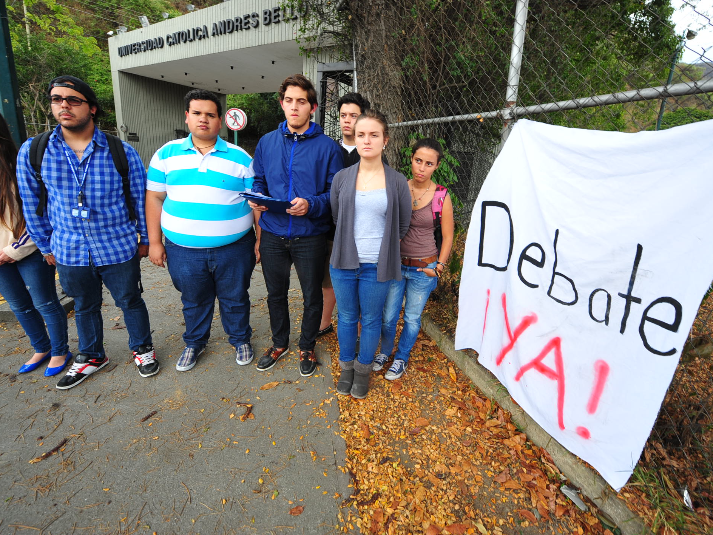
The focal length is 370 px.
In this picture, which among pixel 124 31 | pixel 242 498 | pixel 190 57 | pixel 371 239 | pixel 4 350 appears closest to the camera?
pixel 242 498

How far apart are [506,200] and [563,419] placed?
131cm

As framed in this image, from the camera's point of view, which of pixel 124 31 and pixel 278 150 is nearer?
pixel 278 150

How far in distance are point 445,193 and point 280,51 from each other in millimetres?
10034

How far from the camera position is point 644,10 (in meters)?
2.45

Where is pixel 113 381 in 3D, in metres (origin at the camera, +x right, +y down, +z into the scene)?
(-1.88, 0.88, 2.93)

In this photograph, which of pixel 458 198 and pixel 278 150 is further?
pixel 458 198

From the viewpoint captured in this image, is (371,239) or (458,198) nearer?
(371,239)

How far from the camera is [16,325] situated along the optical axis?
3788 mm

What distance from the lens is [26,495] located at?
2.00 meters

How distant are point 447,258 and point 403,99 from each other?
2302 millimetres

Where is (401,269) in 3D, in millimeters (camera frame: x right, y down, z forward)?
(338, 16, 2717)

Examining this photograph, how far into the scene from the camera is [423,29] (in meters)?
3.65

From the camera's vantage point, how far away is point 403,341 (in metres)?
3.02

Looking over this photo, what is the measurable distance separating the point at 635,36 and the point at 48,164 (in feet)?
15.0

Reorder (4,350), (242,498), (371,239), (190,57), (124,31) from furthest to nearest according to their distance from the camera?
(124,31) → (190,57) → (4,350) → (371,239) → (242,498)

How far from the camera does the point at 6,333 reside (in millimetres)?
3644

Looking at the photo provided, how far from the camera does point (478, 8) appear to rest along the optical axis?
3294mm

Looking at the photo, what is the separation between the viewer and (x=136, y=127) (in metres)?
16.4

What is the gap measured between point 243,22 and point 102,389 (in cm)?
1086

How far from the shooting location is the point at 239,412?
2.65 m

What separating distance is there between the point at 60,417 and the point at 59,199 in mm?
1466

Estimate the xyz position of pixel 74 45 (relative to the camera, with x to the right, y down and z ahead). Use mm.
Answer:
(-15932, -12589, 21501)
